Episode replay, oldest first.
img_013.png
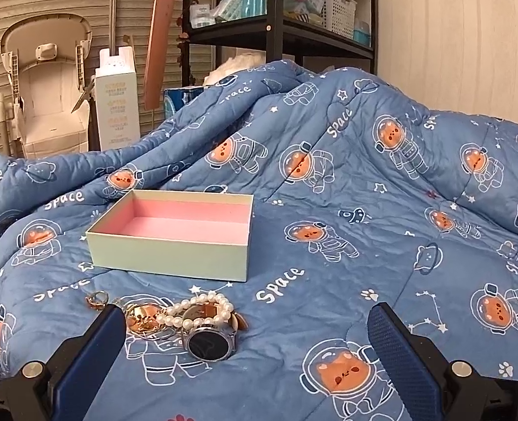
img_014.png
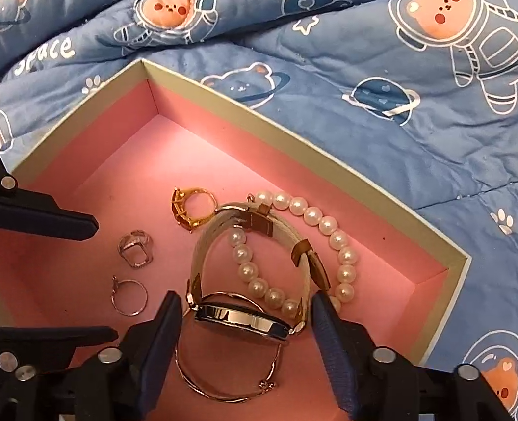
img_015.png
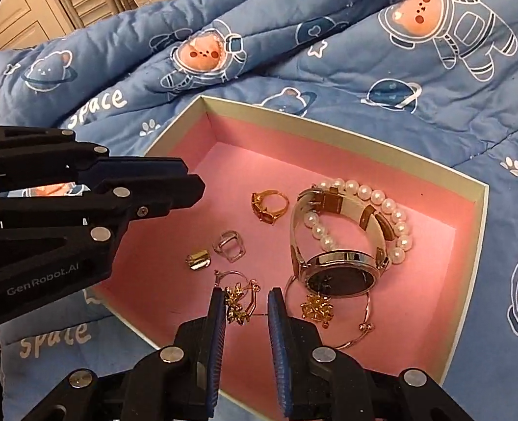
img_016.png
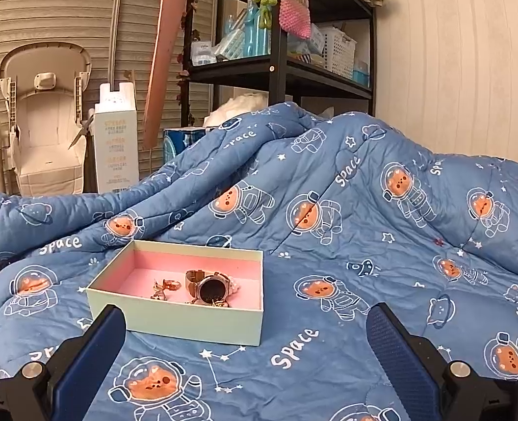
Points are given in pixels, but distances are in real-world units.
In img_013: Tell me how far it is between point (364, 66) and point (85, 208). Approx. 1.425 meters.
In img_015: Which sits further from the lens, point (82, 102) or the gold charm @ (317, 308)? Point (82, 102).
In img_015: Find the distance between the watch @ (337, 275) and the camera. Approx. 0.141 meters.
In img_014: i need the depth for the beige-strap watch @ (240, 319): Approx. 0.103 meters.
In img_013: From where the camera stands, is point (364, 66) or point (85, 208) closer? Point (85, 208).
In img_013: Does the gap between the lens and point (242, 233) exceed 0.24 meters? Yes.
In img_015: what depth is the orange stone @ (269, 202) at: Approx. 0.202 meters.
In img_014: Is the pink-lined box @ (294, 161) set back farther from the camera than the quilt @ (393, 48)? No.
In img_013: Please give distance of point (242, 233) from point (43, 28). Approx. 1.455 meters.
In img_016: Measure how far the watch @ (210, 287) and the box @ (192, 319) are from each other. Approx. 0.074 meters.
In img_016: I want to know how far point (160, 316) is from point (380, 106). Approx. 1.463 meters.
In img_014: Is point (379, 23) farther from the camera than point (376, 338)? Yes.
